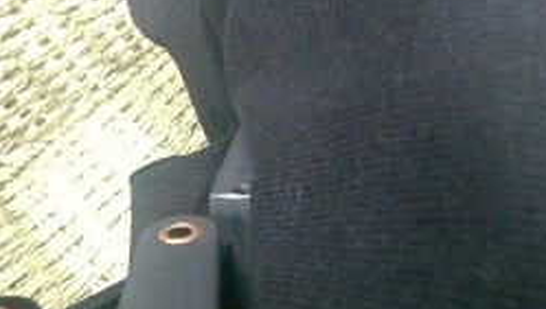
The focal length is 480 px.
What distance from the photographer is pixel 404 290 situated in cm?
5.4

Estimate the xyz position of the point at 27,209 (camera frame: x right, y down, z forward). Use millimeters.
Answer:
(-105, 23, 218)

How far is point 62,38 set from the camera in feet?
0.628

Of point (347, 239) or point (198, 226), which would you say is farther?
point (198, 226)

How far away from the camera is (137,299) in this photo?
0.226ft

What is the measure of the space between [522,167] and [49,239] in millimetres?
206

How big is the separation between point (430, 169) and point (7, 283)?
20.5 cm

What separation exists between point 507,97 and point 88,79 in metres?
0.202

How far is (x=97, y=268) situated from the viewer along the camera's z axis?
0.207 meters

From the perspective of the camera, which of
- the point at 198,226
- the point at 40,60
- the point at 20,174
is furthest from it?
the point at 20,174

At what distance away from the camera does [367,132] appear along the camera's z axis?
60 millimetres

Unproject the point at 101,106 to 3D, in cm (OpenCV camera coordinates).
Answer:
(-7.9, -2.3, 23.1)

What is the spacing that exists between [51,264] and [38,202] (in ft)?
0.092

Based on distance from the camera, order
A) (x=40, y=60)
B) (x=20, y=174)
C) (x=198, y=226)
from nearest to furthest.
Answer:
1. (x=198, y=226)
2. (x=40, y=60)
3. (x=20, y=174)

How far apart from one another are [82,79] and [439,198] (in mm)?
197

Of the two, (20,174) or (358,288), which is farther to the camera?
(20,174)

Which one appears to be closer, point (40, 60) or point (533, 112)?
point (533, 112)

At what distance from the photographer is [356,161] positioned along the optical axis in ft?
0.197

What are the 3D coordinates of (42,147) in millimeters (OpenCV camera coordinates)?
(-103, -3, 226)

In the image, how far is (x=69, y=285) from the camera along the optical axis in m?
0.206

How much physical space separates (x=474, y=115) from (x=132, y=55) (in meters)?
0.199

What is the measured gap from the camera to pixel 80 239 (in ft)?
0.693

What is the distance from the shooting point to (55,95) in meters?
0.212
